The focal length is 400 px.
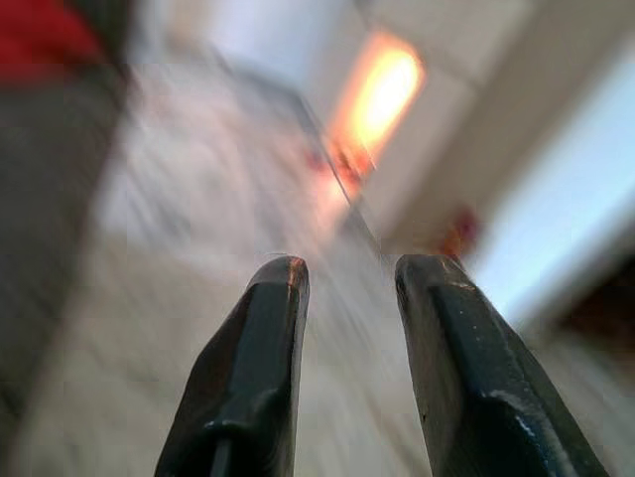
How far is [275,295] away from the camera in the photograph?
7.4cm

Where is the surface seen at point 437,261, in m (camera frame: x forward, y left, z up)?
(0.088, -0.027, -0.006)

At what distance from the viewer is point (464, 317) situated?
0.067 metres

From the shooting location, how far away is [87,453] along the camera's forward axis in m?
0.783

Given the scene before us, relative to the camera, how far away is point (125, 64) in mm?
910

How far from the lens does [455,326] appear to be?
0.066 m

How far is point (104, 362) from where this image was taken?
0.868m

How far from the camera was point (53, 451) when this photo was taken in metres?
0.772

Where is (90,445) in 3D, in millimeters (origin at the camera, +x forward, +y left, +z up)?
(790, 449, -424)

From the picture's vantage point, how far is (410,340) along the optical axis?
0.293ft

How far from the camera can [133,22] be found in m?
0.881
